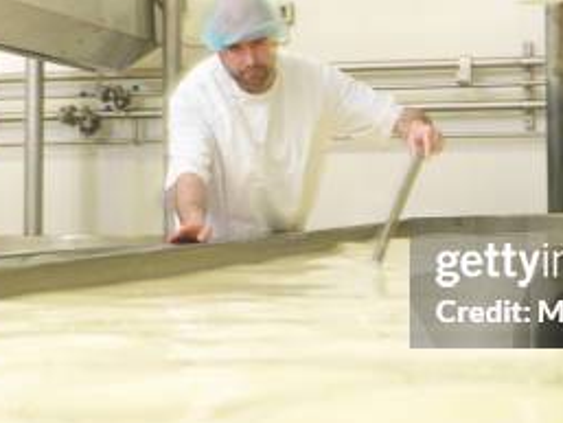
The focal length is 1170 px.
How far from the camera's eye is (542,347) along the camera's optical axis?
1.05m

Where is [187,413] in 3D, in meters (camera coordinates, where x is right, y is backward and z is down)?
(-0.07, -0.88, 0.15)

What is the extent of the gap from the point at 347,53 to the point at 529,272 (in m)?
3.29

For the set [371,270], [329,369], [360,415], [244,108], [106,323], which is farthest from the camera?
[244,108]

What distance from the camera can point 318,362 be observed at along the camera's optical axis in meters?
1.09

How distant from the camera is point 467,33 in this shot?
4.14 metres

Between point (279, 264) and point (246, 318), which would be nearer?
point (246, 318)

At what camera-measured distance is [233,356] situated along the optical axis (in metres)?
1.14

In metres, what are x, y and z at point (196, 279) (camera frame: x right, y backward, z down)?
(-0.14, -1.87, 0.11)

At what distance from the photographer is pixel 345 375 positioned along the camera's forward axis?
1.02 meters

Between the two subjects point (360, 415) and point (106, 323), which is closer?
point (360, 415)

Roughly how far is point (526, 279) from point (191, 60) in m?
3.42

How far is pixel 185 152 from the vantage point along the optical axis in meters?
2.63

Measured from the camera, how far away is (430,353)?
109 cm

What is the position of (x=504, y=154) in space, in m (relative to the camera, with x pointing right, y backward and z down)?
(0.80, -4.15, -0.20)

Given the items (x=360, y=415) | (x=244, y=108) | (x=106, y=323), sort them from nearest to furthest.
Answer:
(x=360, y=415) → (x=106, y=323) → (x=244, y=108)

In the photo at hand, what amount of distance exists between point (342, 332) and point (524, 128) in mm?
2963

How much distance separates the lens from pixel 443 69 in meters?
4.16

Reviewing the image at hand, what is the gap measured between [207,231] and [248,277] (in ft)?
1.37

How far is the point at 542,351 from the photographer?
3.45 feet

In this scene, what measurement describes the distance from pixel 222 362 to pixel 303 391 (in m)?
0.17

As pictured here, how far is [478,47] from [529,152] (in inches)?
16.3

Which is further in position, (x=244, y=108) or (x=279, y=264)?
(x=244, y=108)
